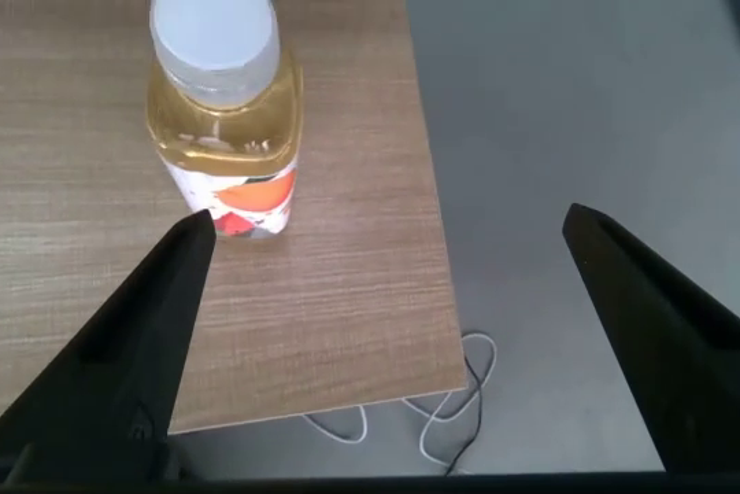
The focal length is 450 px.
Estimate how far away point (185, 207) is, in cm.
30.0
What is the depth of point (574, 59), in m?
1.33
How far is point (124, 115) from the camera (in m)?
0.31
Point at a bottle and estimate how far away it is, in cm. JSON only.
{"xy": [224, 93], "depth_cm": 14.8}
